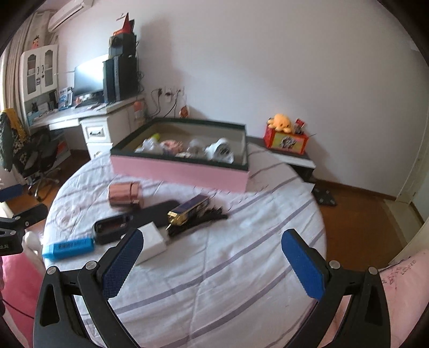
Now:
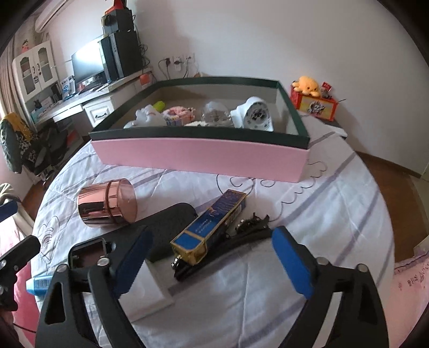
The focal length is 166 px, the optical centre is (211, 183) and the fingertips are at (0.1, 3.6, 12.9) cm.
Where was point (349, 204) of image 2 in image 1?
[280, 206]
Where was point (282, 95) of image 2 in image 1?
[245, 136]
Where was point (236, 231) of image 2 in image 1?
[203, 214]
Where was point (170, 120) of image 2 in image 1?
[166, 150]
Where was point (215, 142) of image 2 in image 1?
[193, 165]
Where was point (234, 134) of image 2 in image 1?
[205, 163]
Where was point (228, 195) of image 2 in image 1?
[199, 196]
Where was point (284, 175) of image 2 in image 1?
[235, 188]
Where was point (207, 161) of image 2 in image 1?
[188, 177]
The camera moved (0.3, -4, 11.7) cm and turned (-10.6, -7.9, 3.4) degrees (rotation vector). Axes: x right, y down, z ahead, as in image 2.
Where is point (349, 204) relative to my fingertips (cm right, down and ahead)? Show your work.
Match in image 1: (280, 206)
Lens distortion: too large to triangulate
Depth ≈ 13.7 cm
Right of the camera ≈ 15.6 cm
Down from the camera ≈ 2.4 cm
From the fingertips = (right, down, depth) - fingertips = (15.6, 2.4, 13.7) - (0.1, 3.6, 12.9) = (15.5, -1.2, 0.8) cm
Between the fingers? no
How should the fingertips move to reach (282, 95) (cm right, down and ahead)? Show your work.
Match in image 1: (245, 136)
Lens distortion: too large to triangulate
Depth ≈ 24.1 cm
Right of the camera ≈ 12.5 cm
Down from the camera ≈ -15.5 cm
From the fingertips = (right, down, depth) - fingertips = (12.5, -15.5, 24.1) - (0.1, 3.6, 12.9) = (12.4, -19.1, 11.2) cm
Between the fingers? no
